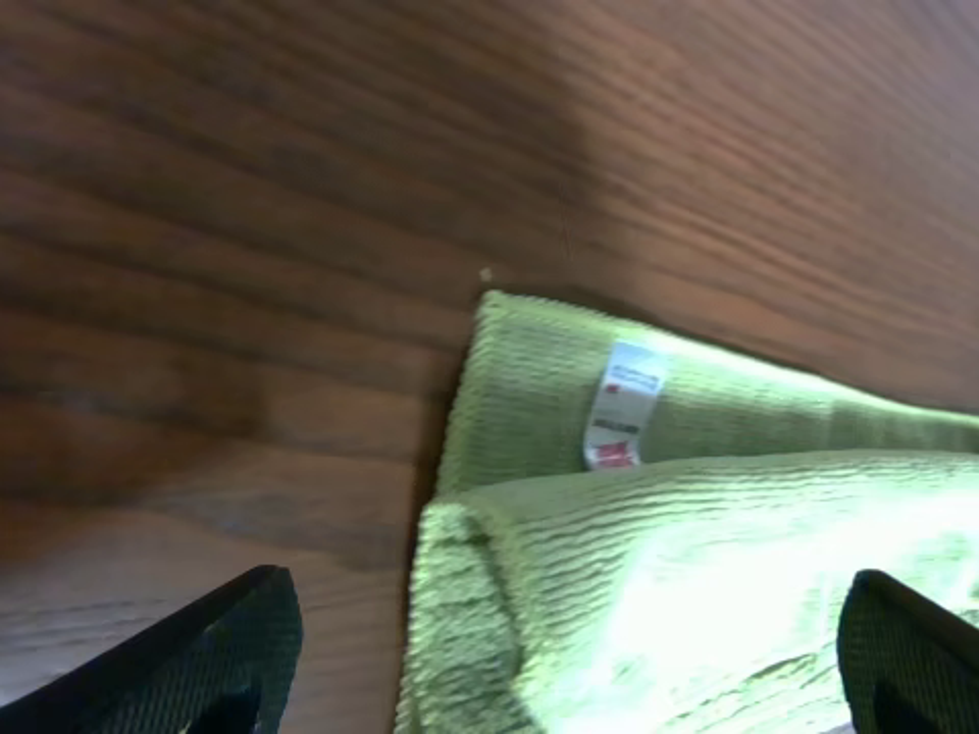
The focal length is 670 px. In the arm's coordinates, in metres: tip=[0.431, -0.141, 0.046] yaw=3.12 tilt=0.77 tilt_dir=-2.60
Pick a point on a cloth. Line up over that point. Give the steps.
Cloth: pixel (629, 590)
Spot straight below the gripper: (390, 513)
Offset right in the picture ≈ 0.040 m
Offset up in the picture ≈ -0.017 m
Picture right, in the arm's axes = (cos(yaw), sin(yaw)) = (cos(3.12), sin(3.12)) = (-1.000, 0.022)
Picture up, in the arm's axes = (-sin(yaw), cos(yaw)) = (-0.022, -1.000)
Move = offset right × picture right + offset up × picture up = 0.040 × (-1.000, 0.022) + (-0.017) × (-0.022, -1.000) = (-0.040, 0.018) m
New position = tip + move = (0.431, -0.141) + (-0.040, 0.018) = (0.391, -0.123) m
Distance to move = √((-0.040)² + 0.018²) = 0.044 m
Already lined up (within 0.02 m)? 0.044 ≥ 0.02, so no
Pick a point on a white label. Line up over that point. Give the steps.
White label: pixel (637, 365)
Spot straight below the gripper: (390, 513)
Offset right in the picture ≈ 0.066 m
Offset up in the picture ≈ 0.028 m
Picture right, in the arm's axes = (cos(yaw), sin(yaw)) = (cos(3.12), sin(3.12)) = (-1.000, 0.022)
Picture up, in the arm's axes = (-sin(yaw), cos(yaw)) = (-0.022, -1.000)
Move = offset right × picture right + offset up × picture up = 0.066 × (-1.000, 0.022) + 0.028 × (-0.022, -1.000) = (-0.067, -0.027) m
New position = tip + move = (0.431, -0.141) + (-0.067, -0.027) = (0.364, -0.168) m
Distance to move = √((-0.067)² + (-0.027)²) = 0.072 m
Already lined up (within 0.02 m)? 0.072 ≥ 0.02, so no
